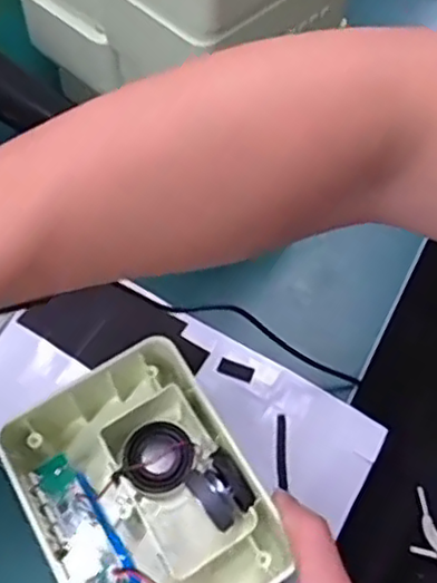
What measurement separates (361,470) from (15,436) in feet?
0.66

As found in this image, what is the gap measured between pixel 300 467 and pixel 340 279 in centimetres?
12.9

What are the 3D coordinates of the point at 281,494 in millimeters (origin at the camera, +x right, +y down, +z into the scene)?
(32, 101, 365)

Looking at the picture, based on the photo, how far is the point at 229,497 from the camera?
1.237 ft

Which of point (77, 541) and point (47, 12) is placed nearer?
point (77, 541)

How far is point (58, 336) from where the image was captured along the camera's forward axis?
0.47m

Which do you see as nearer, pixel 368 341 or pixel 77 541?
pixel 77 541

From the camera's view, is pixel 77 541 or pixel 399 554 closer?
pixel 77 541

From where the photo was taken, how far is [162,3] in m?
0.39

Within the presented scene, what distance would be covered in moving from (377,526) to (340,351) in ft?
0.44

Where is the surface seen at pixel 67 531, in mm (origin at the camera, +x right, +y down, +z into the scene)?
(-76, 120, 375)

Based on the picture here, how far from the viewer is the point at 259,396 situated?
451 millimetres

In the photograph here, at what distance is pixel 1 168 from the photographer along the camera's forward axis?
0.904ft

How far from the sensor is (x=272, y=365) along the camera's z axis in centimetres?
45.9

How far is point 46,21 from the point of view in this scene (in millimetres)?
491

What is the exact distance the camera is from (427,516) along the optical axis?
0.51 metres

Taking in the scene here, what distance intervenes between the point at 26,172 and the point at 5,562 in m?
0.24

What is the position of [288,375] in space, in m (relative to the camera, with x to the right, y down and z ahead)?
(0.045, 0.053, 0.455)

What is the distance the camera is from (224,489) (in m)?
0.38

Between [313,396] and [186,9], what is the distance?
0.25 meters
